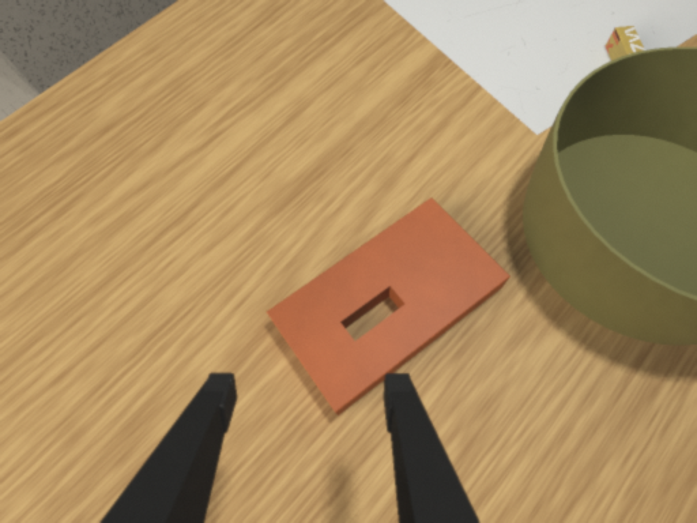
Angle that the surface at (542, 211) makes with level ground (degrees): 87
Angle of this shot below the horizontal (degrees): 65
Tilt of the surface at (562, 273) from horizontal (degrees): 85
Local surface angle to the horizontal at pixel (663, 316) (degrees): 87
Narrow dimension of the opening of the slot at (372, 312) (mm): 13
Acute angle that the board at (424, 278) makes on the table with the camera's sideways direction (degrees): 36
